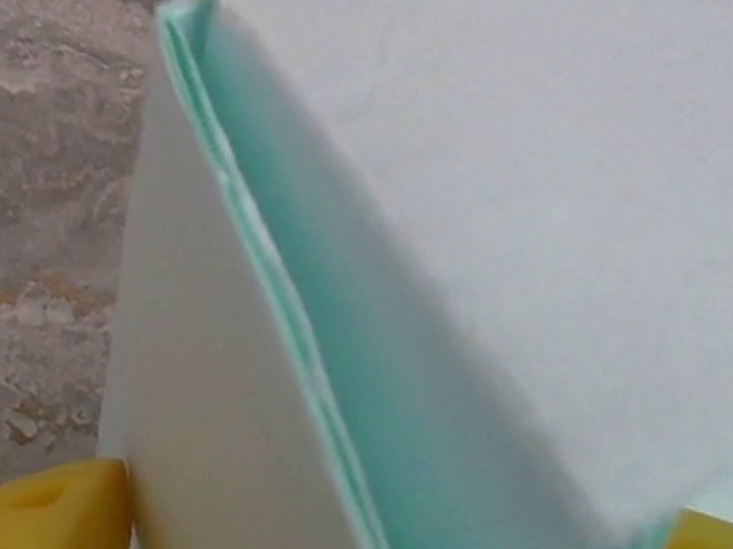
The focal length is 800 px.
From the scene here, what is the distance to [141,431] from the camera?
3.49 inches

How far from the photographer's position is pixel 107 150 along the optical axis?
141 millimetres

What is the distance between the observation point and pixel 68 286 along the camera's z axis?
13.3cm

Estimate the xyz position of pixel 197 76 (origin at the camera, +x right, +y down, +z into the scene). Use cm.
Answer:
(-1.4, -1.6, 6.2)

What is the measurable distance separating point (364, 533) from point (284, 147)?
27 millimetres

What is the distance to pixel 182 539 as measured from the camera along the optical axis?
3.28 inches

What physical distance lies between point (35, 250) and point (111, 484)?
62mm

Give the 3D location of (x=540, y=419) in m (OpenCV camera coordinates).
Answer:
(0.010, 0.009, 0.051)

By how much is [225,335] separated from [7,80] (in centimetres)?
9.7

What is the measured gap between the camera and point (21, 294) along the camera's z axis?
12.9 cm

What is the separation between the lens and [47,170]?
0.135 m

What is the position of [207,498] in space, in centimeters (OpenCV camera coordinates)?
(-1.5, 2.0, 7.4)

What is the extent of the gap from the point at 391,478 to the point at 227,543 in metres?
0.025

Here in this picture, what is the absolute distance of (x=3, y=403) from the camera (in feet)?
0.411

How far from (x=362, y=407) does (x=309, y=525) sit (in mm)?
10

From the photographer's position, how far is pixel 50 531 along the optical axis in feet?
0.235

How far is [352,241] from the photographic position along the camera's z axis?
0.056m
